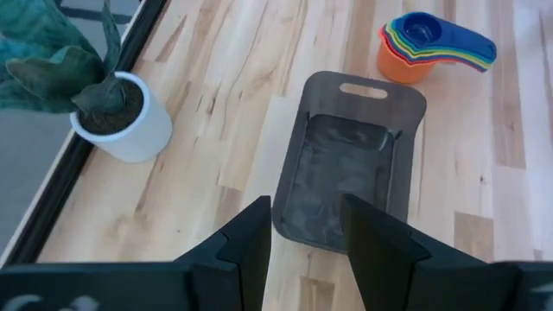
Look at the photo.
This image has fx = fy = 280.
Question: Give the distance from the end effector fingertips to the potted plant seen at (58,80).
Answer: Approx. 23.2 centimeters

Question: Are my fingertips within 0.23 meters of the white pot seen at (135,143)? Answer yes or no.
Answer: No

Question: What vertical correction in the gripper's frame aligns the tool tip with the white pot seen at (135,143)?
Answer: Down: 4.4 centimeters

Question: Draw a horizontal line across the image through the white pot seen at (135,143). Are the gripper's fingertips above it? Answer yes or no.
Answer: No

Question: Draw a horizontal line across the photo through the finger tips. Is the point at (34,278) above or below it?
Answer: Below

